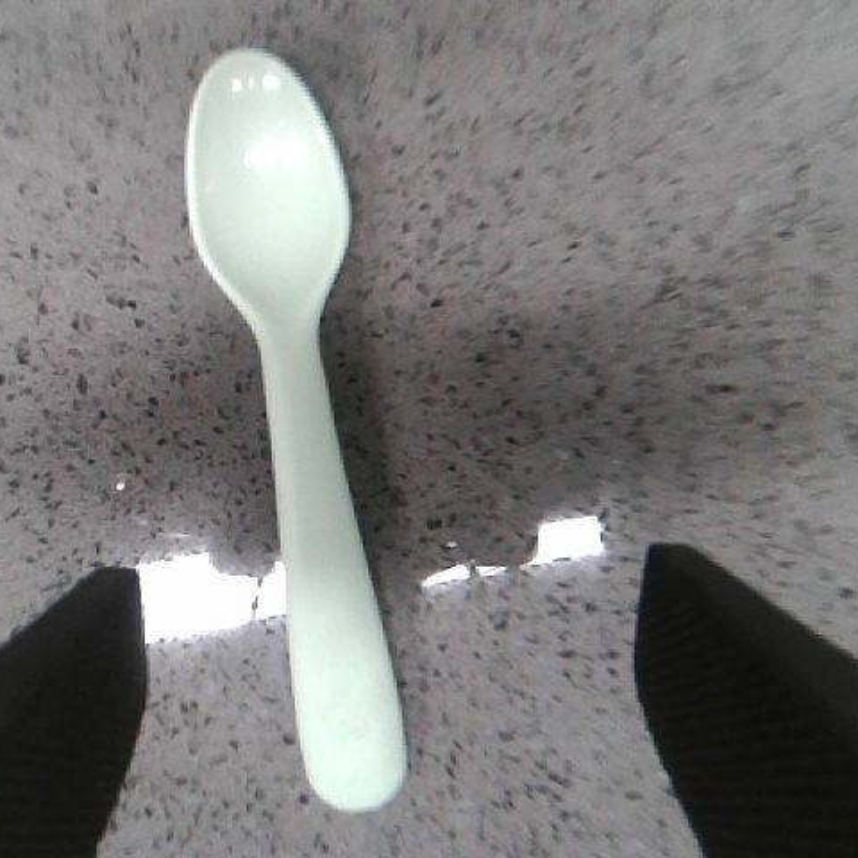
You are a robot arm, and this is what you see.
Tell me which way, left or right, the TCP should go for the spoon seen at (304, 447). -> left
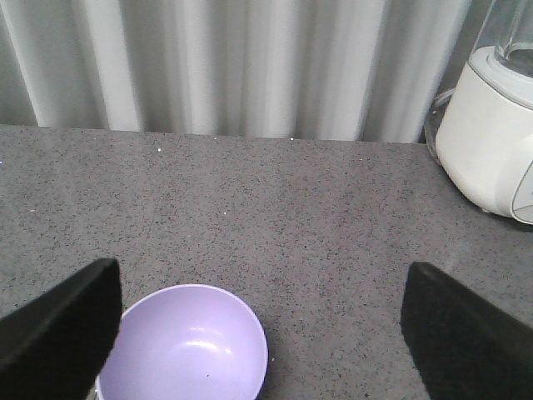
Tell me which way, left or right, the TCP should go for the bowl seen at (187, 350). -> left
